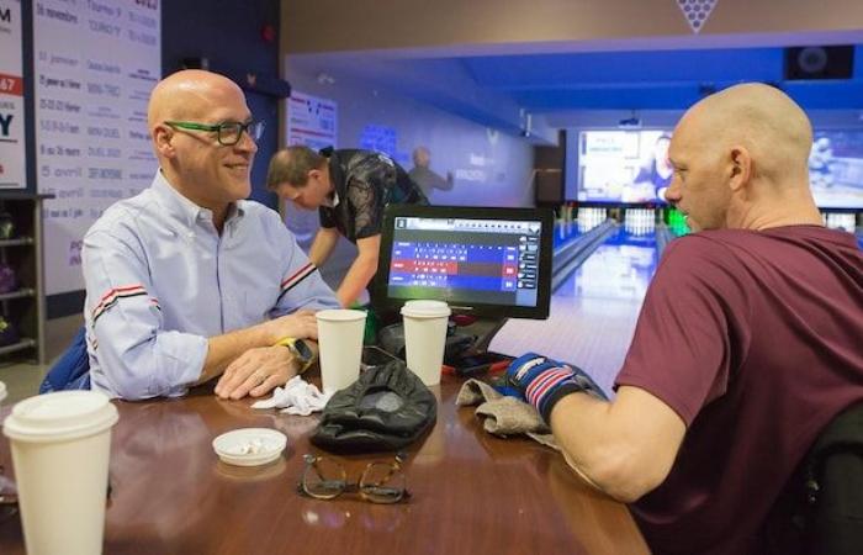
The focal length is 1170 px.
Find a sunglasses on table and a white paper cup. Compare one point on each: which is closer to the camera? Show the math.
Sunglasses on table: at (366, 487), depth ≈ 152.5 cm
White paper cup: at (340, 347), depth ≈ 188.1 cm
Compare the depths: 152.5 < 188.1
Closer to the camera: sunglasses on table
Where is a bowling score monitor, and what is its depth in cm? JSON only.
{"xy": [467, 259], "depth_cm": 232.7}
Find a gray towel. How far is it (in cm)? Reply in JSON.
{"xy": [504, 413], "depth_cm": 176.2}
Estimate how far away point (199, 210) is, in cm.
220.5
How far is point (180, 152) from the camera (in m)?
2.20
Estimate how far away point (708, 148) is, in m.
1.80
